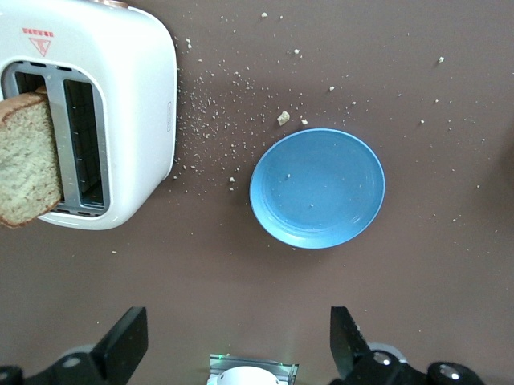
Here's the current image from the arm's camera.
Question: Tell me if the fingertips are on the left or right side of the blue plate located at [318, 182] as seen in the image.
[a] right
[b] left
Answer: [b] left

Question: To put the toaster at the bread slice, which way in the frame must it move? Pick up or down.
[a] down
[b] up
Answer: [a] down

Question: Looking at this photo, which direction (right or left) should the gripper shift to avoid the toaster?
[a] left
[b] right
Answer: [b] right

